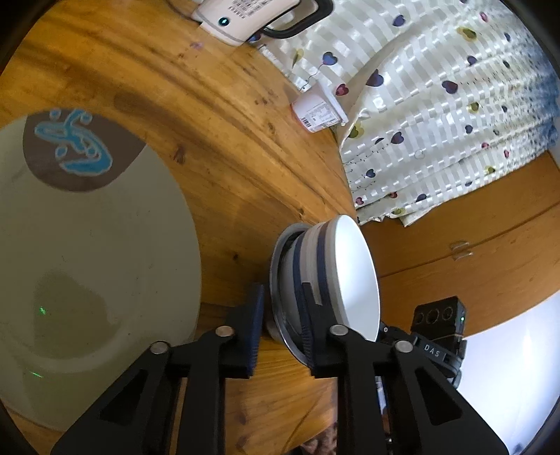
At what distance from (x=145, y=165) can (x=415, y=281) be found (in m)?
1.096

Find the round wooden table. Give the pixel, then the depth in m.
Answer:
[228, 122], 0.217 m

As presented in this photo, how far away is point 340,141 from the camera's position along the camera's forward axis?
2.096ft

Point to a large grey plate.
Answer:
[87, 245]

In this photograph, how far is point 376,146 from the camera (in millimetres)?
802

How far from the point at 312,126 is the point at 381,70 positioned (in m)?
0.330

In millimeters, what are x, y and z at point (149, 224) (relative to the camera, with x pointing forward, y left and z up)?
(94, 65, 5)

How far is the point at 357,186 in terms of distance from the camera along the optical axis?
3.309 feet

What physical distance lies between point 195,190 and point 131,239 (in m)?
0.081

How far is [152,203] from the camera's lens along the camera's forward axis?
0.317 feet

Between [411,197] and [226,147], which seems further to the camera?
[411,197]

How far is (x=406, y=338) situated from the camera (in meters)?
0.170

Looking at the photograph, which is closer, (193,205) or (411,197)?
(193,205)

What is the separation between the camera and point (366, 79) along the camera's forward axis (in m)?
0.484

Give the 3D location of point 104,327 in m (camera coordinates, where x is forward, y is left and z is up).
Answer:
(0.064, 0.076, -0.041)

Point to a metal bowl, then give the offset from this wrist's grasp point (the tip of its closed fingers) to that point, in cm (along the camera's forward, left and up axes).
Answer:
(280, 265), offset (1.4, -0.1, 1.3)

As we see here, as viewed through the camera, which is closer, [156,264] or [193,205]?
[156,264]

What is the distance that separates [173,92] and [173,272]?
181 mm

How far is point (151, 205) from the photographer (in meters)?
0.096

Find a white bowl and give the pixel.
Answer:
(354, 273)

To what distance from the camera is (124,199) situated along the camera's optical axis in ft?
0.286
